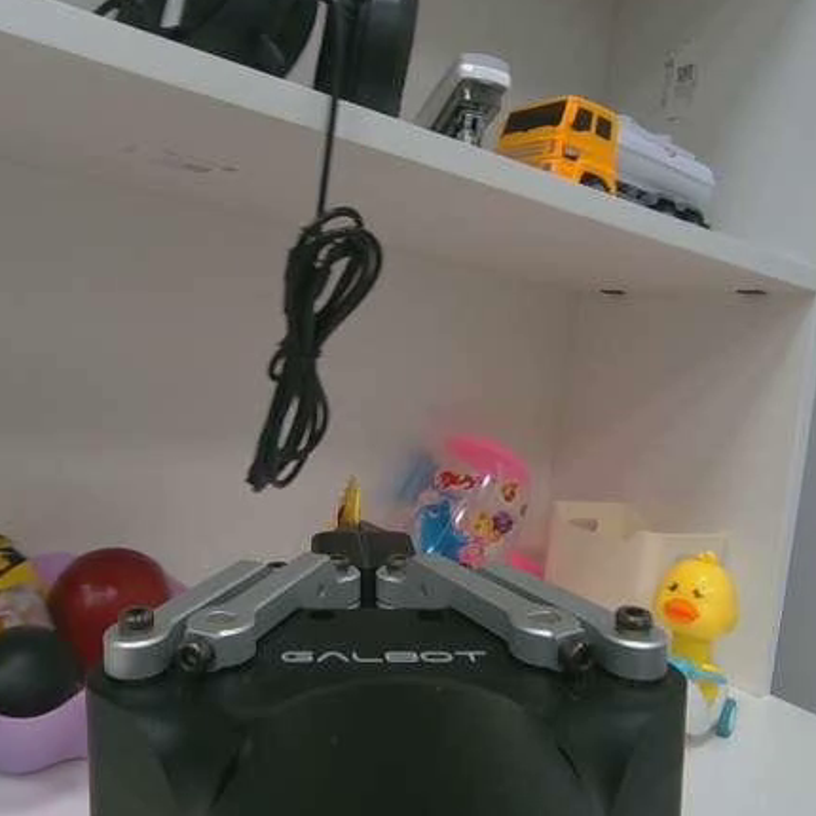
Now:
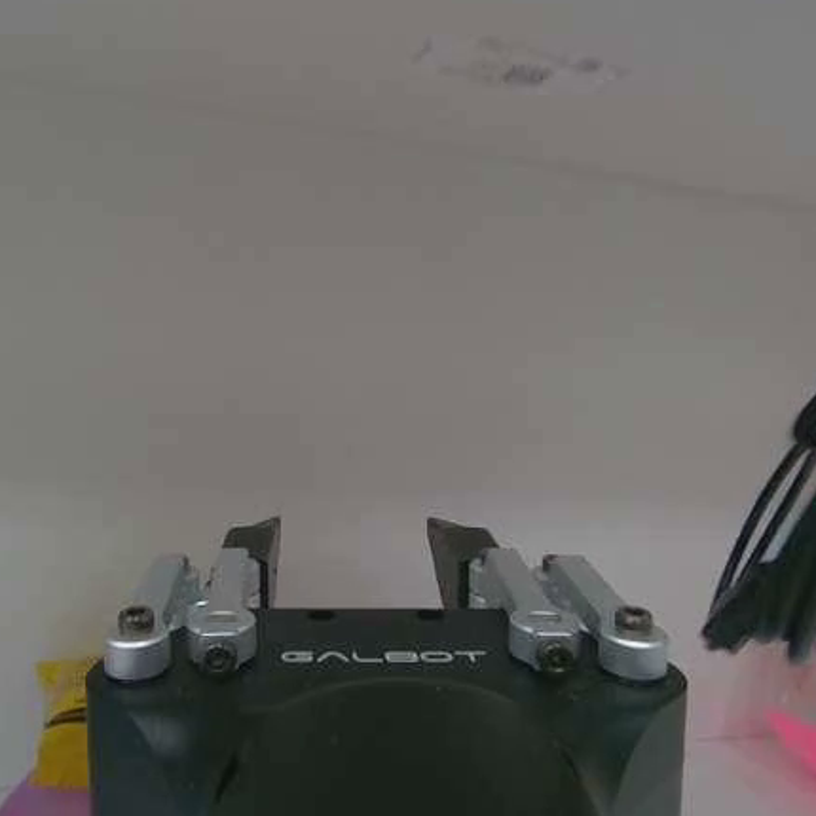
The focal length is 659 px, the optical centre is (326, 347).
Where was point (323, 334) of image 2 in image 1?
[114, 312]
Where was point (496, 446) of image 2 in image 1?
[237, 399]
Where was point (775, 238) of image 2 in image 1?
[438, 269]
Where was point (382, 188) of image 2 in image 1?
[164, 211]
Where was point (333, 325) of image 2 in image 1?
[122, 305]
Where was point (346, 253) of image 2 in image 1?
[135, 255]
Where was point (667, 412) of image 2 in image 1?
[359, 382]
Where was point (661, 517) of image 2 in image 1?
[350, 453]
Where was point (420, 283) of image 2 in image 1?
[188, 280]
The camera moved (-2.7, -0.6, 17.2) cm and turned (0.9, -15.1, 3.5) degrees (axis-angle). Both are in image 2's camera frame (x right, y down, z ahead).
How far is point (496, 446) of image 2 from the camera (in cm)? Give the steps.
Match in image 1: (237, 399)
Lens distortion: small
Without the rotation = (237, 399) rotated by (-0.9, 15.1, -3.5) degrees = (415, 409)
Disparity in x = 415 - 496 = -81 px
Pixels from centre = 415 - 326 = 89 px
Depth = (focal length × move right - pixels from centre × move ahead) / disparity = (659 × (-2.7) - 89 × 17.2) / (-81) = (-1779.3 - 1530.8) / (-81) = -3310.1 / (-81) = 40.9 cm
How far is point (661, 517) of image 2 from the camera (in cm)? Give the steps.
Match in image 1: (350, 453)
Lens distortion: small
Without the rotation = (350, 453) rotated by (-0.9, 15.1, -3.5) degrees = (537, 462)
Disparity in x = 537 - 661 = -124 px
Pixels from centre = 537 - 326 = 211 px
Depth = (focal length × move right - pixels from centre × move ahead) / disparity = (659 × (-2.7) - 211 × 17.2) / (-124) = (-1779.3 - 3629.2) / (-124) = -5408.5 / (-124) = 43.6 cm
